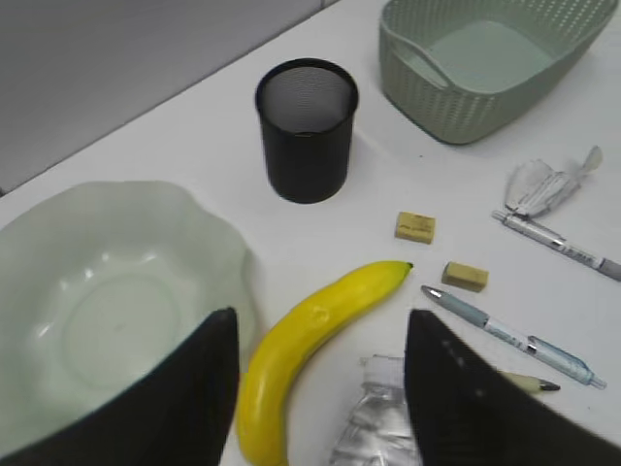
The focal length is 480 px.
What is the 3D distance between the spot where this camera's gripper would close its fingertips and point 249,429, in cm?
23.0

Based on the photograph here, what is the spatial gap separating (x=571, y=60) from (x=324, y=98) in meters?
0.224

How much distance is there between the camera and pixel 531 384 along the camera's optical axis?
356 millimetres

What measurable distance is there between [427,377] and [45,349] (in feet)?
1.222

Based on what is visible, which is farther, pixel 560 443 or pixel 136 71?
pixel 136 71

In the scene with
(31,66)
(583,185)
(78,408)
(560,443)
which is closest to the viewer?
(560,443)

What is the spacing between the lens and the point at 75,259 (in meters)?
0.414

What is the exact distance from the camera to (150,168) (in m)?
0.461

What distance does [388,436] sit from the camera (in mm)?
347

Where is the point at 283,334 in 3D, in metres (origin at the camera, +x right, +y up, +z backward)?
(-0.020, -0.088, -0.351)

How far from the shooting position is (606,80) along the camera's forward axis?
506mm

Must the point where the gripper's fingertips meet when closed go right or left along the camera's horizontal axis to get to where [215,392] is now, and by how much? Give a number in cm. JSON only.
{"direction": "left", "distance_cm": 2.2}

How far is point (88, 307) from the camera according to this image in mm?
394

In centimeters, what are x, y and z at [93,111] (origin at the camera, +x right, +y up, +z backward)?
(-20.7, 9.9, -45.8)

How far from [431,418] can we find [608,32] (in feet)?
1.948

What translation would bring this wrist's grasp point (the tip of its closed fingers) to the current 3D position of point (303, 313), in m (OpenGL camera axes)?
(-0.009, -0.038, -0.238)

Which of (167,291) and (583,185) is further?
(583,185)

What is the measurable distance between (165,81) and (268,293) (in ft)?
0.820

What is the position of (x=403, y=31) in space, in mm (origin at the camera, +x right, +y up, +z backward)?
(94, 188, -492)

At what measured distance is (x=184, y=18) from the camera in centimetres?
45.8

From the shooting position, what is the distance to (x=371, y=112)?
0.492 metres

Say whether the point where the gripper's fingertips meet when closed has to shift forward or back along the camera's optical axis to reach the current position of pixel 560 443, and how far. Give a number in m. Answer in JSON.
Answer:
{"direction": "back", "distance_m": 0.054}

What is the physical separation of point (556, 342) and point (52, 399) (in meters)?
0.385

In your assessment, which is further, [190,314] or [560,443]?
[190,314]

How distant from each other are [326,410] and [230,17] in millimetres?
386

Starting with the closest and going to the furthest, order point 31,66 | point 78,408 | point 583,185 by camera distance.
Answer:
point 78,408 → point 31,66 → point 583,185

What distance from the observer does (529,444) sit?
0.065 meters
